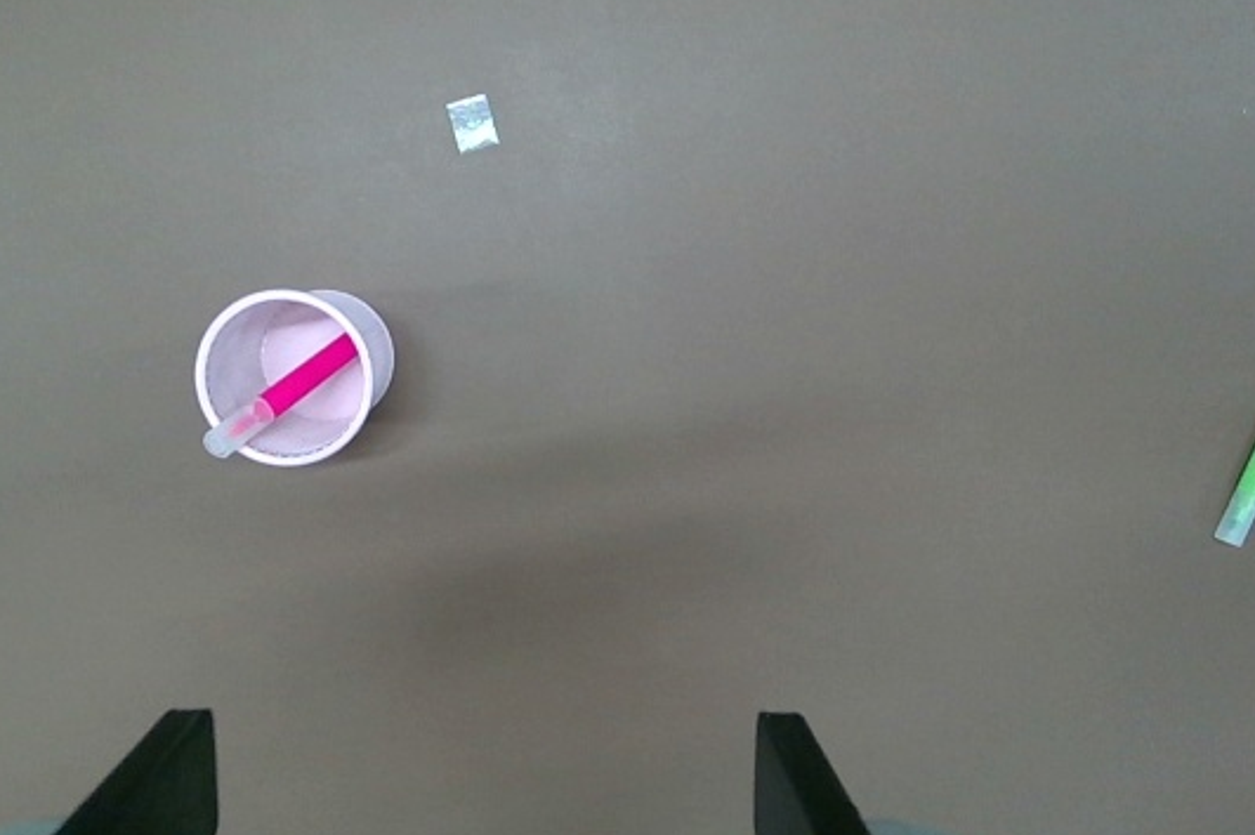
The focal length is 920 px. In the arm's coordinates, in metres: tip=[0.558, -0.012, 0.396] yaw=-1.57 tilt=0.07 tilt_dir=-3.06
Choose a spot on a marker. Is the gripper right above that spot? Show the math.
Marker: pixel (310, 376)
Where the gripper would land: (526, 384)
Error right in the picture ≈ -0.113 m
Error up in the picture ≈ 0.018 m
Picture right, in the arm's axes = (cos(yaw), sin(yaw)) = (cos(-1.57), sin(-1.57)) = (0.001, -1.000)
Picture up, in the arm's axes = (-sin(yaw), cos(yaw)) = (1.000, 0.001)
Move = error right * picture right + error up * picture up = -0.113 * (0.001, -1.000) + 0.018 * (1.000, 0.001) = (0.018, 0.113) m
Goal = tip + move = (0.558, -0.012) + (0.018, 0.113) = (0.576, 0.101) m
Distance to move = sqrt(0.018^2 + 0.113^2) = 0.114 m
Lined up (within 0.02 m)? 0.114 >= 0.02, so no
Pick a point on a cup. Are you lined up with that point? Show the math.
Cup: pixel (369, 362)
Where the gripper would land: (526, 384)
Error right in the picture ≈ -0.079 m
Error up in the picture ≈ 0.027 m
Picture right, in the arm's axes = (cos(yaw), sin(yaw)) = (cos(-1.57), sin(-1.57)) = (0.001, -1.000)
Picture up, in the arm's axes = (-sin(yaw), cos(yaw)) = (1.000, 0.001)
Move = error right * picture right + error up * picture up = -0.079 * (0.001, -1.000) + 0.027 * (1.000, 0.001) = (0.027, 0.079) m
Goal = tip + move = (0.558, -0.012) + (0.027, 0.079) = (0.585, 0.067) m
Distance to move = sqrt(0.027^2 + 0.079^2) = 0.083 m
Lined up (within 0.02 m)? 0.083 >= 0.02, so no
